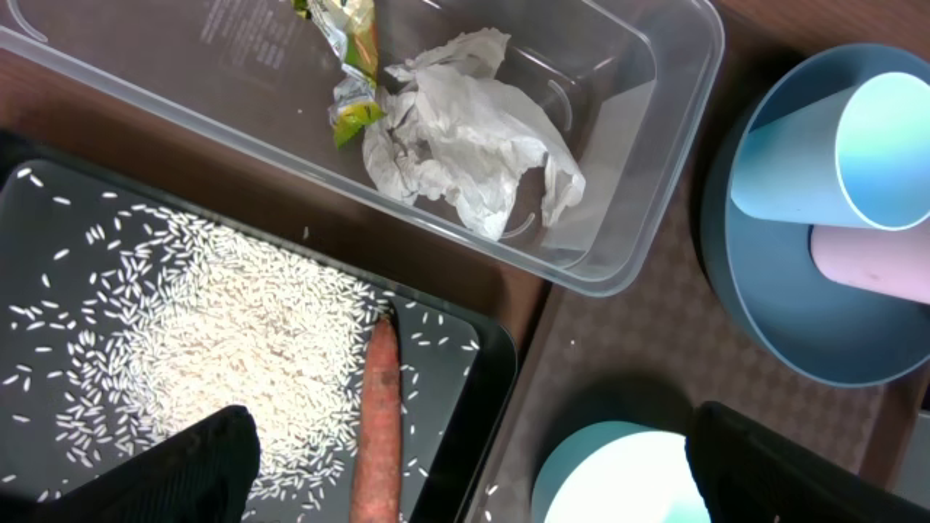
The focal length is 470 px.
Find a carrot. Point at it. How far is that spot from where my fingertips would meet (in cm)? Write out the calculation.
Where the fingertips would meet: pixel (464, 429), depth ≈ 9.5 cm
Carrot: pixel (381, 423), depth ≈ 24.5 cm
Ahead = object depth - fingertip depth = 24.5 - 9.5 = 15.0 cm
Right of the fingertips ≈ -4.5 cm
Down from the fingertips ≈ 5.0 cm
Distance = sqrt(ahead^2 + right^2 + down^2) = sqrt(15.0^2 + (-4.5)^2 + 5.0^2) = 16.4 cm
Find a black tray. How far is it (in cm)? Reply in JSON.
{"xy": [480, 349], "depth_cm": 27.7}
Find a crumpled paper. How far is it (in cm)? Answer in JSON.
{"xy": [465, 132], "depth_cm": 21.4}
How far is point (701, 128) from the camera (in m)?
0.302
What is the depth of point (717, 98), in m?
0.304
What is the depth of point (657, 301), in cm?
30.1
